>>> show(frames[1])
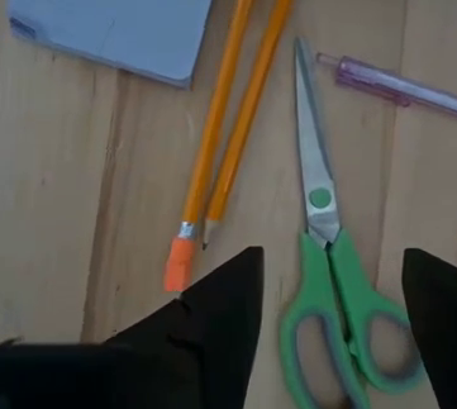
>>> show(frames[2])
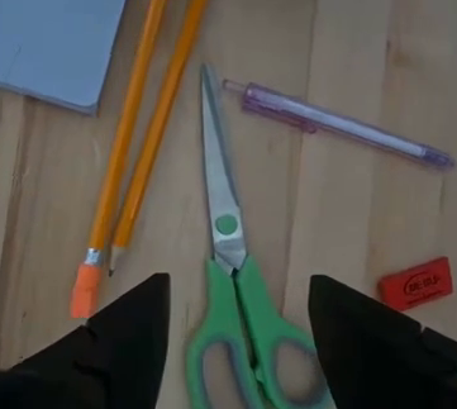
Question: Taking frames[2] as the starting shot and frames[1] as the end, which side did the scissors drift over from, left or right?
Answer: left

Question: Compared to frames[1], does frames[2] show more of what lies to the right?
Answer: yes

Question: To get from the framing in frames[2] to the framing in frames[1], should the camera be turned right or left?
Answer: left

